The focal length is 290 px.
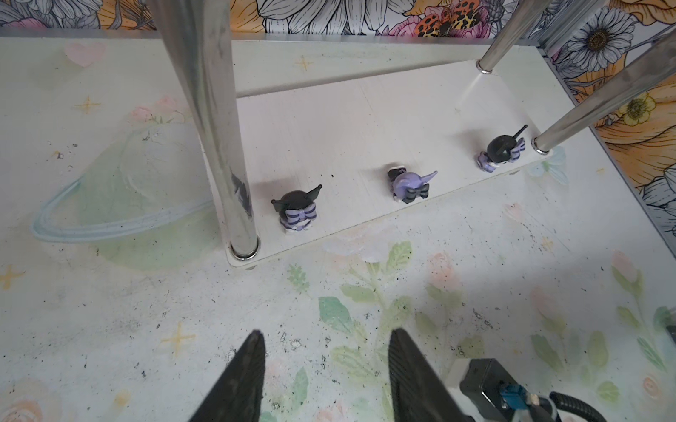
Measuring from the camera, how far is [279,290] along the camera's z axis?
13.98 inches

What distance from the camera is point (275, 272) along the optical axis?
1.185 feet

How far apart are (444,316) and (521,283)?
0.14m

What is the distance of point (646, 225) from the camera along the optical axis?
0.54m

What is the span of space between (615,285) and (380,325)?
1.303ft

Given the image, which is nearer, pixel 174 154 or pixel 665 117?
pixel 174 154

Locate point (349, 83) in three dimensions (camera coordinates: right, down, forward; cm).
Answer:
(1.5, -17.8, 41.1)

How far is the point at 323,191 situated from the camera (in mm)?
341

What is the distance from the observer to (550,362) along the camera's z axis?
405 millimetres

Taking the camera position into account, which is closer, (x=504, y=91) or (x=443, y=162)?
(x=443, y=162)

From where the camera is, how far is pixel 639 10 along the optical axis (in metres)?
0.57

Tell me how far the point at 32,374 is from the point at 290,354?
0.24 metres

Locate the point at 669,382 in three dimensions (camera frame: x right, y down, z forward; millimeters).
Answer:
(459, 220, 436)

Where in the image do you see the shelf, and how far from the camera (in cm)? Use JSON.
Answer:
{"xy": [373, 125], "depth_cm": 39.3}

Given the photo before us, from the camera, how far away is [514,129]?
1.493 ft

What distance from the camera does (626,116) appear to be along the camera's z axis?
2.039ft

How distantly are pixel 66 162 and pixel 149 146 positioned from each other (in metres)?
0.09

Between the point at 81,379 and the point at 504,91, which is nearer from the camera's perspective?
the point at 81,379
